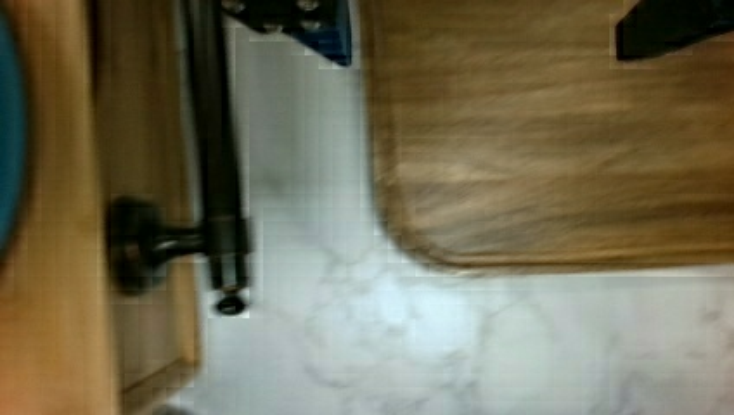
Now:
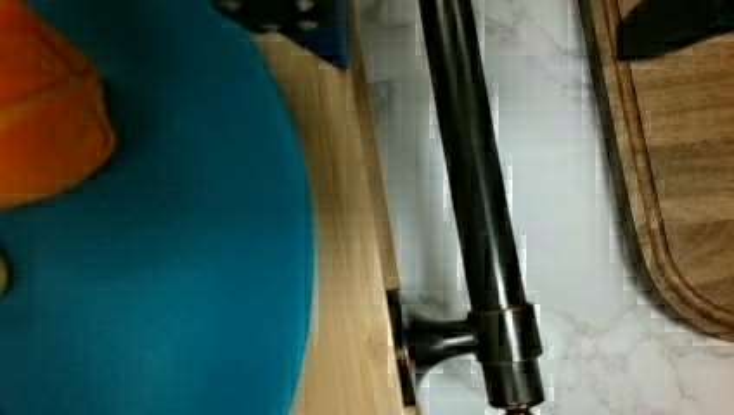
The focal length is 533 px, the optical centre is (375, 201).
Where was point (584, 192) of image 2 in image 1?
[351, 153]
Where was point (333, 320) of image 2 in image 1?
[62, 203]
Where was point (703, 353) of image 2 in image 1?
[430, 282]
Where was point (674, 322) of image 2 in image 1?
[409, 257]
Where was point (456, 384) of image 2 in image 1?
hidden
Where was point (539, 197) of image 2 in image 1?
[316, 154]
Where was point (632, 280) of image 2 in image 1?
[381, 224]
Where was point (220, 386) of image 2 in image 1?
out of view
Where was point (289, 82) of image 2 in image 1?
[47, 28]
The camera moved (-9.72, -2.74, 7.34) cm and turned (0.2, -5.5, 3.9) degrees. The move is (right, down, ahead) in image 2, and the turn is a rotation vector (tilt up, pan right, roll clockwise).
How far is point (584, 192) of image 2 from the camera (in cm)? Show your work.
Match in image 1: (351, 153)
Lens distortion: small
With the camera's turn undone = (351, 153) rotated by (-0.2, 5.5, -3.9) degrees = (399, 155)
Parallax in x = 399 - 584 = -185 px
Pixels from centre = 399 - 375 = 24 px
Depth = (focal length · move right - pixels from centre · move ahead) / parallax = (533 · (-9.72) - 24 · 7.34) / (-185) = (-5180.76 - 176.16) / (-185) = -5356.92 / (-185) = 29.0 cm
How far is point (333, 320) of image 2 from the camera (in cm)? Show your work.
Match in image 1: (62, 203)
Lens distortion: small
With the camera's turn undone = (62, 203) rotated by (-0.2, 5.5, -3.9) degrees = (128, 223)
Parallax in x = 128 - 333 = -205 px
Pixels from centre = 128 - 375 = -247 px
Depth = (focal length · move right - pixels from centre · move ahead) / parallax = (533 · (-9.72) - (-247) · 7.34) / (-205) = (-5180.76 - (-1812.98)) / (-205) = -3367.78 / (-205) = 16.4 cm
